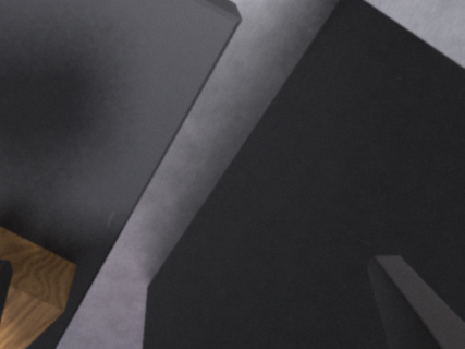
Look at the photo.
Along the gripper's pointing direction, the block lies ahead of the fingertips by 6.0 cm.
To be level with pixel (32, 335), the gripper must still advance 5.6 cm.
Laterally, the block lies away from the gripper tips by 8.0 cm left.
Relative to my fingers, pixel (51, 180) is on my left.
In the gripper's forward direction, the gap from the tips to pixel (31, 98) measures 9.4 cm.
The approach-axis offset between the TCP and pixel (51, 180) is 9.2 cm.
